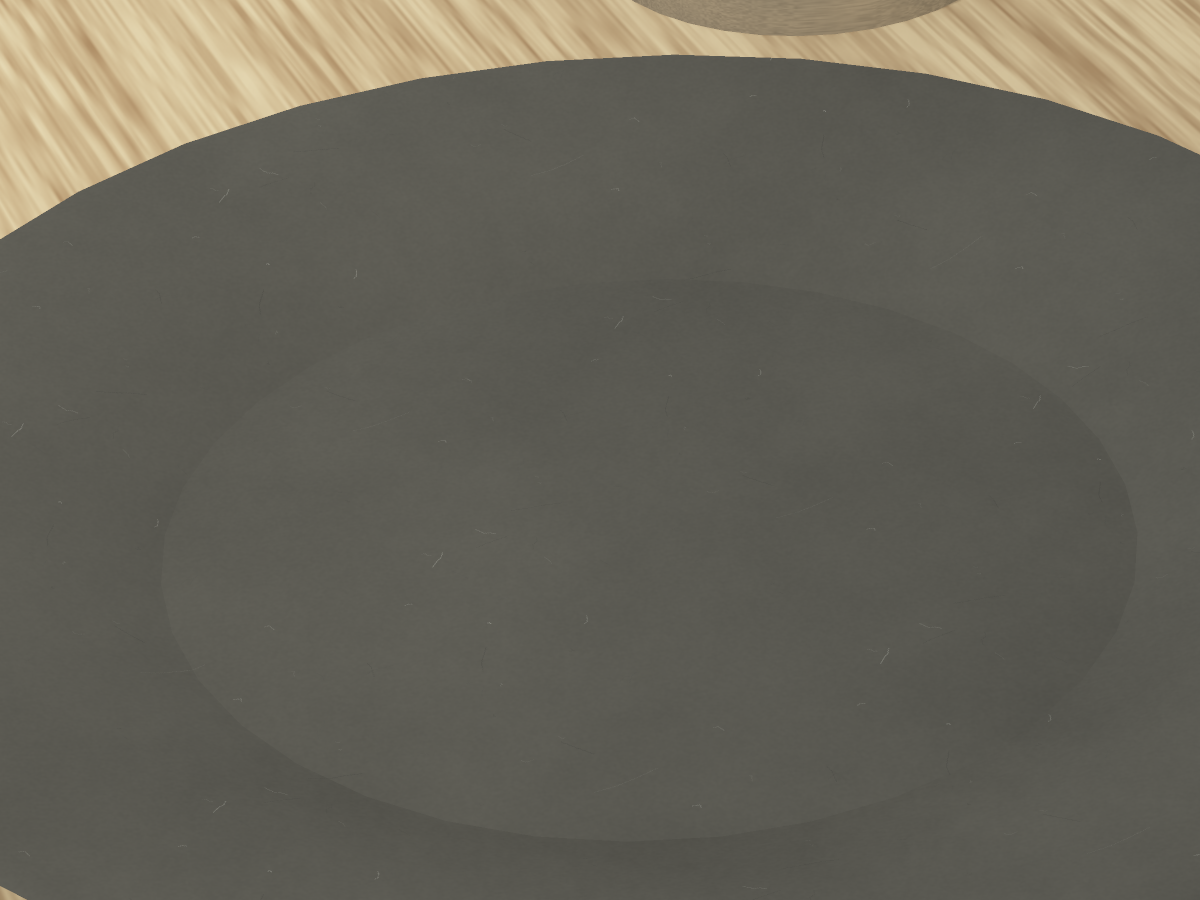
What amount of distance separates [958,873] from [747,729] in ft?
0.16

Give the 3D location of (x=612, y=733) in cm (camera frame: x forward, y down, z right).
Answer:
(59.9, 3.9, 0.2)

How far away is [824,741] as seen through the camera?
0.59 meters

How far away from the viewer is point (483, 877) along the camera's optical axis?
0.57 m

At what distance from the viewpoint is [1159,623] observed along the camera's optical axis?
0.61 m

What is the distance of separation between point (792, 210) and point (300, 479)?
0.10m

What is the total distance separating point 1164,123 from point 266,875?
25.4 centimetres

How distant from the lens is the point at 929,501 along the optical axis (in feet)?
2.11

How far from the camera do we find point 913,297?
68.9cm

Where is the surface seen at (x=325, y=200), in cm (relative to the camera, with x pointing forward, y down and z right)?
(70.7, -4.1, -4.5)

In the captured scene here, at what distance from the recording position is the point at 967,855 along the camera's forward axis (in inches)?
22.16

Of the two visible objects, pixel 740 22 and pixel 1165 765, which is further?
pixel 740 22

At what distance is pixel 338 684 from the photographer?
610 millimetres

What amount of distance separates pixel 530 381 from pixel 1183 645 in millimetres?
122

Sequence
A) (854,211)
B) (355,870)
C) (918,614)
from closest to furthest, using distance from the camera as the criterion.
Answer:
(355,870) → (918,614) → (854,211)

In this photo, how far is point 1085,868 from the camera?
55.6 cm

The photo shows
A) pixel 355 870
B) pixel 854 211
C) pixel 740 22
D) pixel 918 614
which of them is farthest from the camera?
pixel 740 22

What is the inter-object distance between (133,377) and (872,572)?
0.12 m

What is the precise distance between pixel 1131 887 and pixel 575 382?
158 millimetres

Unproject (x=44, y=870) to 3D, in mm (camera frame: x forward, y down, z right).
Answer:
(560, 55, -72)

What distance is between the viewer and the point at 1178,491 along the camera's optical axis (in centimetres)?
63.9

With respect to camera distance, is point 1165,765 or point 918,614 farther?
point 918,614
